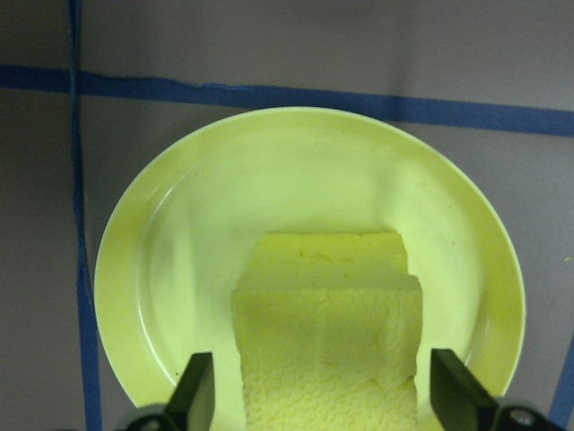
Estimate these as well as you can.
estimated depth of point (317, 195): 0.19 metres.
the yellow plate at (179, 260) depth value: 0.21 metres.
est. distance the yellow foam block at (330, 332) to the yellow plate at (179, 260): 0.10 metres.
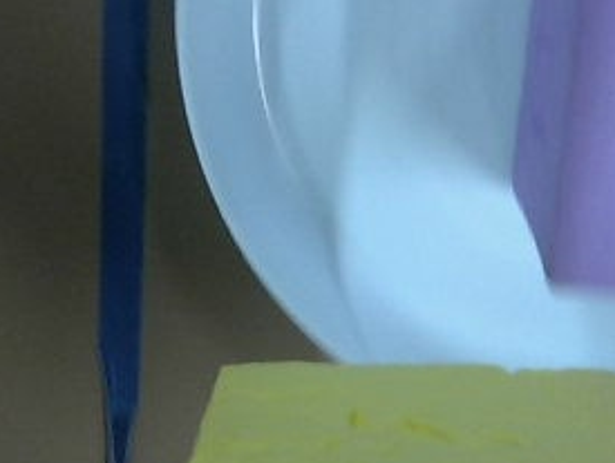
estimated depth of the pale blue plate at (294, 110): 0.23 metres.
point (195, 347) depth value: 0.25 metres.
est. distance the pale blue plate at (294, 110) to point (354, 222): 0.03 metres.
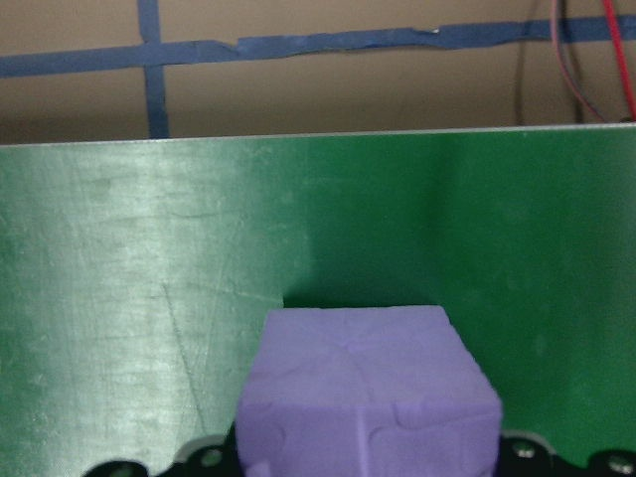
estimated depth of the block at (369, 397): 0.11 metres.
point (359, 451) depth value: 0.11 metres.
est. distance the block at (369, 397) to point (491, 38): 0.17 metres.
